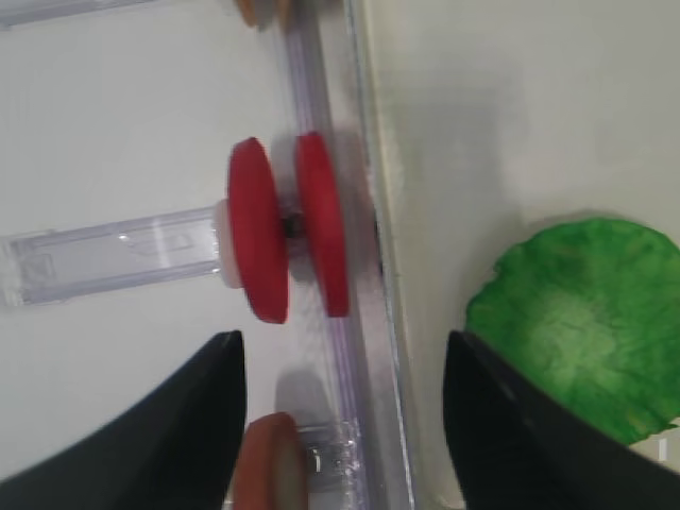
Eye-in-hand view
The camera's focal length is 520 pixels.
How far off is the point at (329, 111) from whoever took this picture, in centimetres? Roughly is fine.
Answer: 26 centimetres
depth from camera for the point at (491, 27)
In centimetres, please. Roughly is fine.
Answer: 26 centimetres
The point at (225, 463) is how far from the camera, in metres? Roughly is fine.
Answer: 0.10 metres
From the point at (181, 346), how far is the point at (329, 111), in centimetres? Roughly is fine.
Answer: 15 centimetres
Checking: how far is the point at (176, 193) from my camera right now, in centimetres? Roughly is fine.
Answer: 27 centimetres
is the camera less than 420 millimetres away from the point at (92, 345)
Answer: yes
